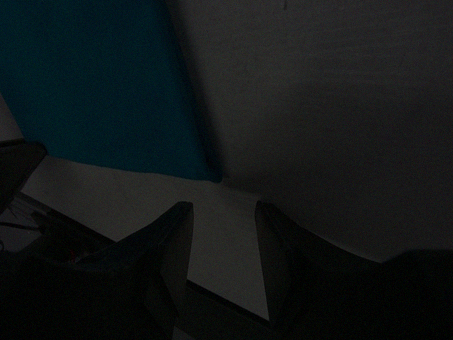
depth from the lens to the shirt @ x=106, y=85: 15.8 centimetres.
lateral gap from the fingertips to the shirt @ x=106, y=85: Left by 6.8 centimetres.
